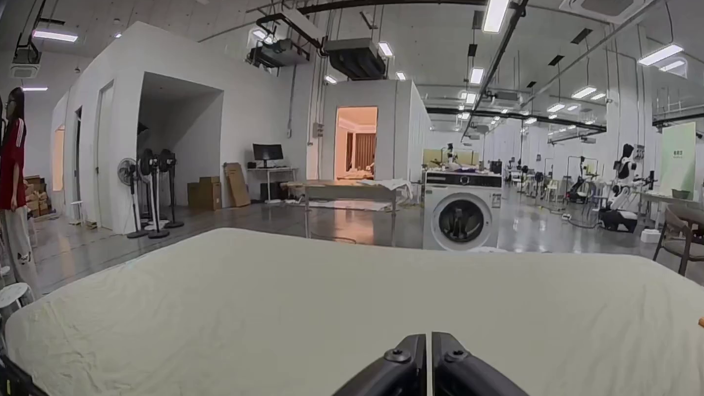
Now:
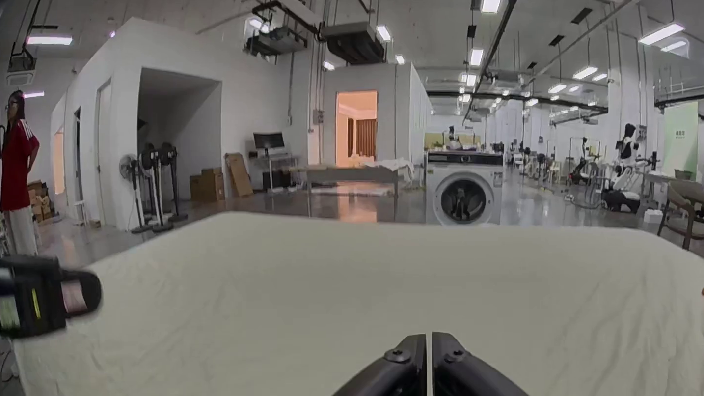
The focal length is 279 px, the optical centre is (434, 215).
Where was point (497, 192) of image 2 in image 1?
[495, 212]
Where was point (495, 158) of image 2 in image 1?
[494, 180]
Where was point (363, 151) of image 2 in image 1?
[361, 165]
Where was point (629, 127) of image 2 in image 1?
[627, 147]
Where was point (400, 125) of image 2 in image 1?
[400, 140]
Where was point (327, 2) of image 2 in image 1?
[330, 17]
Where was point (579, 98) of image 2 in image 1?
[577, 116]
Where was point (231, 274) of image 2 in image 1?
[229, 295]
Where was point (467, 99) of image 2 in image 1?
[466, 116]
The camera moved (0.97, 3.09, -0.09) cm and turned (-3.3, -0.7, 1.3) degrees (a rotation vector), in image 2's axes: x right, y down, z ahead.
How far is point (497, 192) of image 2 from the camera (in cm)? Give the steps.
In image 1: (495, 212)
Lens distortion: small
Corrected for the turn = (495, 212) rotated by (3.3, 0.7, -1.3) degrees = (498, 194)
Shift in y = 194 - 192 = 2 px, too small to triangulate
Depth by eye ≈ 212.1 cm
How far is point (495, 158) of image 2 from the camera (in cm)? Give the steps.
In image 1: (494, 180)
Lens distortion: small
Corrected for the turn = (494, 180) rotated by (3.3, 0.7, -1.3) degrees = (497, 162)
Shift in y = 162 - 158 = 4 px, too small to triangulate
Depth by eye ≈ 206.8 cm
